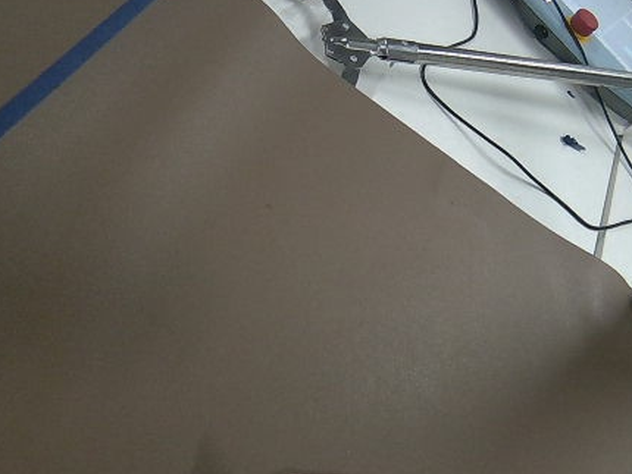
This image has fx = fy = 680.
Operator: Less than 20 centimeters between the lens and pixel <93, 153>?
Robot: nope
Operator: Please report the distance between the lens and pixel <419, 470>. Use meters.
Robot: 0.329 meters
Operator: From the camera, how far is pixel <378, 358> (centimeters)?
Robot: 34.8 centimeters
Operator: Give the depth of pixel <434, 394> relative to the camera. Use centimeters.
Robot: 35.2 centimeters
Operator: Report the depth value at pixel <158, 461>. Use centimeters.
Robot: 28.2 centimeters
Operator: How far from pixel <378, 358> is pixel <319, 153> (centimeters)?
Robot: 12.3 centimeters
